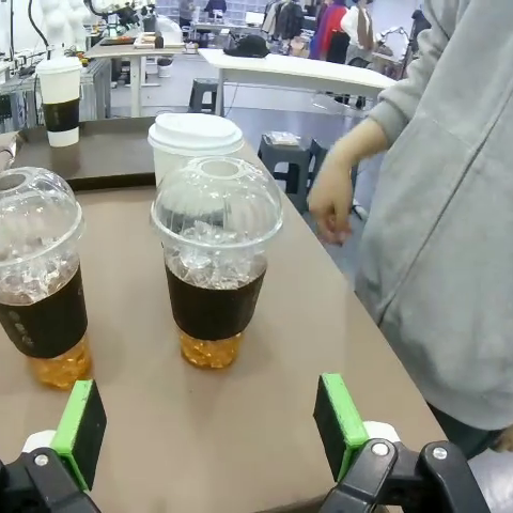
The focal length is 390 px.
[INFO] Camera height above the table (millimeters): 282
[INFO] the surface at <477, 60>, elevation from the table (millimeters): 278
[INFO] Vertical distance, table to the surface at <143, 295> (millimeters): 0
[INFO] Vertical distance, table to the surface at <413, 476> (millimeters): 197
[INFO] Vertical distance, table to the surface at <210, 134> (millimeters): 164
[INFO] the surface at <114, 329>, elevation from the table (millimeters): 0
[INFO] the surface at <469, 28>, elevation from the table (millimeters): 309
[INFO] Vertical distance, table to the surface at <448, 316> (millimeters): 35
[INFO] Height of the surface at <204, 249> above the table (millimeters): 139
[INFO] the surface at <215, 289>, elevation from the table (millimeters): 104
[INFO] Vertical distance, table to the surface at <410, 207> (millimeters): 102
